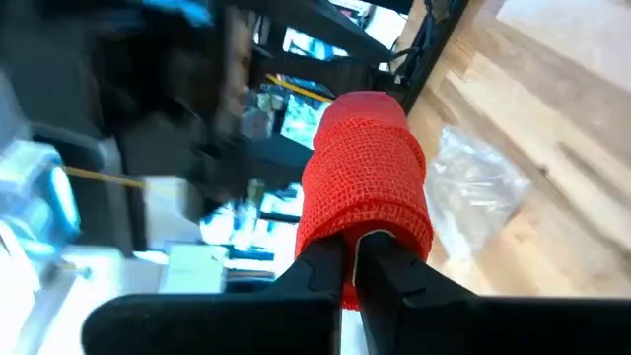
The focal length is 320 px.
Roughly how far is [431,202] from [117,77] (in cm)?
45.7

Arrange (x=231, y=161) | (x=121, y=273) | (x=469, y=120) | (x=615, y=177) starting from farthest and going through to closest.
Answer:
(x=121, y=273), (x=469, y=120), (x=615, y=177), (x=231, y=161)

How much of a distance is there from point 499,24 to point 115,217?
174.23 inches

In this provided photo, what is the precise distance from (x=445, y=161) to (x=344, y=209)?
1.423ft

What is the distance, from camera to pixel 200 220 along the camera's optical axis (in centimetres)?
19.5

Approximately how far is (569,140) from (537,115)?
0.049m

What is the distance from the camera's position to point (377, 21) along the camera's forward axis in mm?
2617

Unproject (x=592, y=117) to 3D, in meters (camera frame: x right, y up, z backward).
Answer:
(0.252, 0.058, -0.291)

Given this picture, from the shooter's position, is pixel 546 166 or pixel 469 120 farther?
pixel 469 120

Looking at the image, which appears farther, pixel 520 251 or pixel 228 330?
pixel 520 251

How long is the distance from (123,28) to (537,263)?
1.268 ft

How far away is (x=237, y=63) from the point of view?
0.547 ft

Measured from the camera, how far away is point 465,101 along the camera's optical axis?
0.458 m

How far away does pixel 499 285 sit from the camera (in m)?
0.359

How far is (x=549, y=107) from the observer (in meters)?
0.332

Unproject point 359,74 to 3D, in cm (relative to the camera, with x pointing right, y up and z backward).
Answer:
(6.9, 17.8, -53.3)

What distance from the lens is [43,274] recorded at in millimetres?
3325

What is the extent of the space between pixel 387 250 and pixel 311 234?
0.91 inches

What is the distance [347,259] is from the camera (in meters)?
0.074

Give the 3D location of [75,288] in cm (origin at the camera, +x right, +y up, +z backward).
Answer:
(-269.8, -119.8, -350.2)

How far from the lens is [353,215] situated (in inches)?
3.62

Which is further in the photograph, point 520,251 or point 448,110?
point 448,110

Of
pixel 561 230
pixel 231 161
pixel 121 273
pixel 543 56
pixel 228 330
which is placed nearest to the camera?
pixel 228 330
